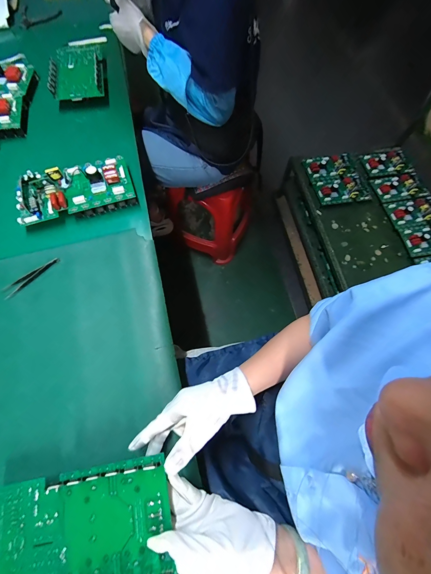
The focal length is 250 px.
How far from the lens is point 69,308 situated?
45.4cm

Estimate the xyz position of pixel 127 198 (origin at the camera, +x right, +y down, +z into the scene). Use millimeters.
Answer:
(-181, -182, 513)

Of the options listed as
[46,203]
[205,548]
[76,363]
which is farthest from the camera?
[46,203]

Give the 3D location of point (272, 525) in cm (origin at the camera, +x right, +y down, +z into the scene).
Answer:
(7.2, 29.9, 31.4)

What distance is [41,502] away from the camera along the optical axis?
311 millimetres

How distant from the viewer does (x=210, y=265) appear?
4.117 ft

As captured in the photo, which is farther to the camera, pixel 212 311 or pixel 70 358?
pixel 212 311

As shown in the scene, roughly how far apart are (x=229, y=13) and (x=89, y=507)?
83.6cm

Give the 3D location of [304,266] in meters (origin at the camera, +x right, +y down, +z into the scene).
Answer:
(0.403, -0.092, 1.135)

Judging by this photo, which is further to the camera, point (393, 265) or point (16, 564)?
point (393, 265)

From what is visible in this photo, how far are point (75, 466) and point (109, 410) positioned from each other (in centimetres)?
7.8

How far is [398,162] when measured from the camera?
1.089 meters

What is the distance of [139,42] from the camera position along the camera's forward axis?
0.560 m

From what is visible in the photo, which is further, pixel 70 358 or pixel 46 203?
pixel 46 203

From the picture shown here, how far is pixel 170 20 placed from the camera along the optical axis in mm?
525

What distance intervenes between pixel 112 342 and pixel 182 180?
1.891 feet

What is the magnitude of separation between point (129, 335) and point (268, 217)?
3.303 feet

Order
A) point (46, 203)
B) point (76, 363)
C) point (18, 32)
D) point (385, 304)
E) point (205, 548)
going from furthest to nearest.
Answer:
point (18, 32) → point (46, 203) → point (76, 363) → point (205, 548) → point (385, 304)

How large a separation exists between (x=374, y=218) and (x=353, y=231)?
0.365ft

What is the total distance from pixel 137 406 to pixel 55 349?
6.64 inches

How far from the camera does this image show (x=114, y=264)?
490mm

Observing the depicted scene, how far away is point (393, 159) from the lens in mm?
1096

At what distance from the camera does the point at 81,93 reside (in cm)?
62.9
